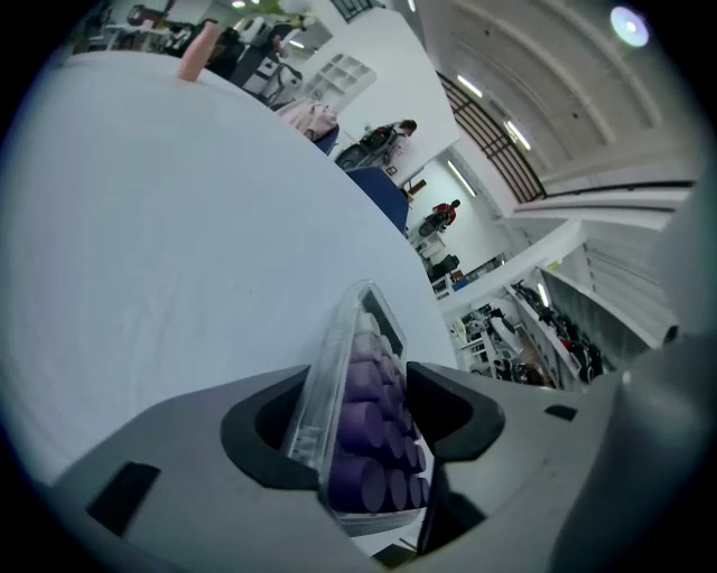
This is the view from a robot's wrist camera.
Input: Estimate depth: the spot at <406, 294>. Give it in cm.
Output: Maybe 34.1 centimeters.
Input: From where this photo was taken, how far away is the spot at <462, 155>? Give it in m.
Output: Estimated at 2.856 meters.
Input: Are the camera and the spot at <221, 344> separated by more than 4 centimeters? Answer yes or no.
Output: yes
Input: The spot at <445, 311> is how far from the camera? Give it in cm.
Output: Depth: 183.7 centimeters.
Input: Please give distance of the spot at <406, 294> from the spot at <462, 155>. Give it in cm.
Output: My estimate is 437.7 centimeters.
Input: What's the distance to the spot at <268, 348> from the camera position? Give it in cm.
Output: About 11.0 centimeters.
